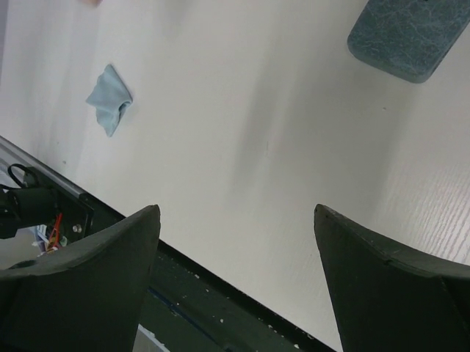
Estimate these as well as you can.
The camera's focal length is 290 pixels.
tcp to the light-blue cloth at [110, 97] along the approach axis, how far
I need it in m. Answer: Close to 0.259 m.
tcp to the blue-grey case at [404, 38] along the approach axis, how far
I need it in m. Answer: Close to 0.125 m.
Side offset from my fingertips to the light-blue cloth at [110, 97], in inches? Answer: Roughly 7.0 in to the left.
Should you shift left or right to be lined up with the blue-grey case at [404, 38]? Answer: Right, that's it.
